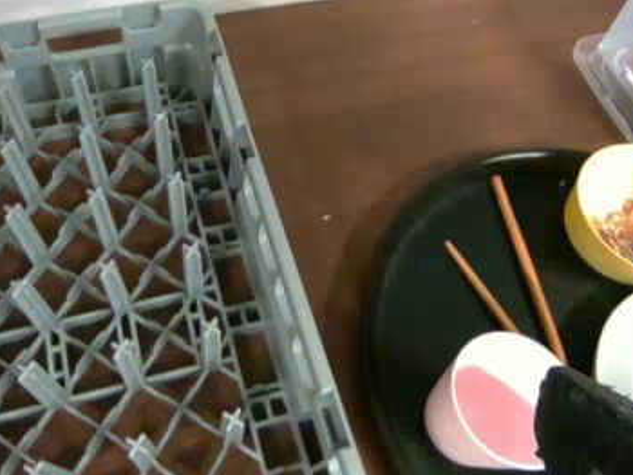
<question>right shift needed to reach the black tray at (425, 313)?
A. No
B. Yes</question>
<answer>B</answer>
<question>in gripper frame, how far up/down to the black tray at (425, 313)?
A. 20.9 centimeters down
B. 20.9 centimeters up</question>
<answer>A</answer>
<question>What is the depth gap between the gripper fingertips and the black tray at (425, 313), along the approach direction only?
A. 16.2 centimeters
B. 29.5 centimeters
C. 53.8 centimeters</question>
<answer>B</answer>
